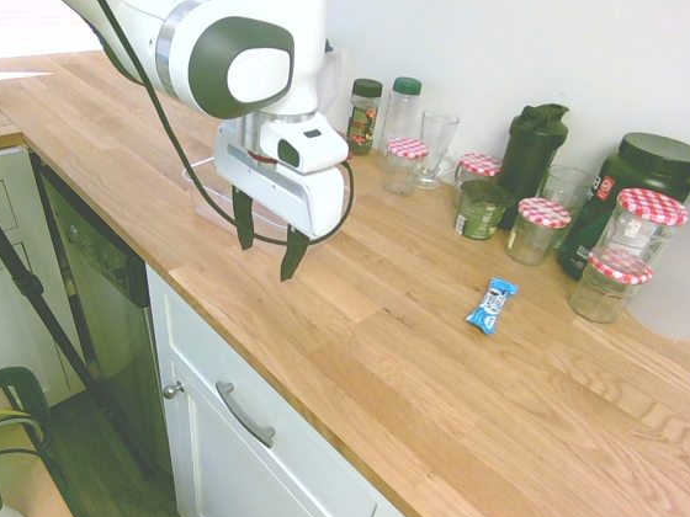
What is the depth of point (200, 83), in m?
0.40
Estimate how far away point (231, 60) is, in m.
0.39
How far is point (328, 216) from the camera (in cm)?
52.7
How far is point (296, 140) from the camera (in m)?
0.49
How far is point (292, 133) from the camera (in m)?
0.50
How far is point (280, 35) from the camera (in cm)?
41.7
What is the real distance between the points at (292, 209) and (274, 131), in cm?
9.2
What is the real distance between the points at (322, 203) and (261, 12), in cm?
18.7
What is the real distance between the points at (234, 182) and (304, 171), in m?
0.15
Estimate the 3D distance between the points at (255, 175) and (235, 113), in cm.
14.9
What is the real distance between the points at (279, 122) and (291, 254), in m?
0.16
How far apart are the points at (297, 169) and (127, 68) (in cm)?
18.9
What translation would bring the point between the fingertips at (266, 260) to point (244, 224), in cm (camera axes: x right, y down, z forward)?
-2.9, -4.8, -0.8
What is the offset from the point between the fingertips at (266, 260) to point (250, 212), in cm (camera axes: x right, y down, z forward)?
-2.0, -6.4, -1.2
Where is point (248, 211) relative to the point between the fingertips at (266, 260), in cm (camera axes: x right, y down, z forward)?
-2.3, -6.5, -1.6
